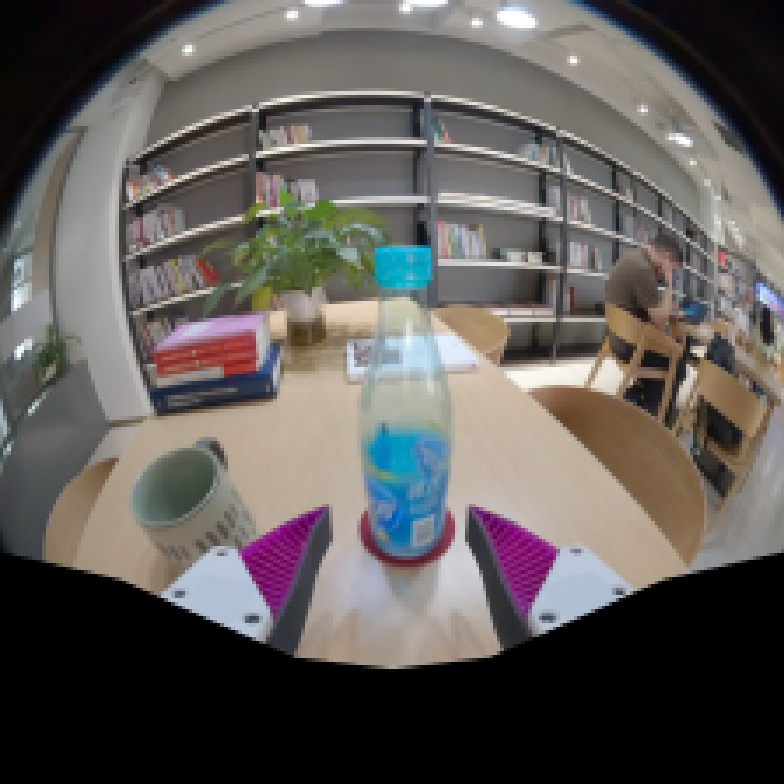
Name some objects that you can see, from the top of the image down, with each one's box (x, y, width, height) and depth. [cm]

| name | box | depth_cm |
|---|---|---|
| green potted plant | [203, 192, 185, 154] | 52.2 |
| plastic bottle with blue cap | [360, 245, 92, 315] | 16.5 |
| book | [196, 259, 24, 28] | 163.5 |
| wooden chair | [430, 304, 81, 60] | 98.0 |
| wooden chair | [584, 304, 102, 116] | 117.8 |
| book | [154, 312, 116, 56] | 43.5 |
| book | [346, 332, 134, 50] | 57.8 |
| book | [150, 343, 134, 70] | 46.6 |
| book | [158, 350, 101, 24] | 45.6 |
| book | [158, 357, 101, 31] | 45.7 |
| ceramic mug | [130, 438, 126, 132] | 23.0 |

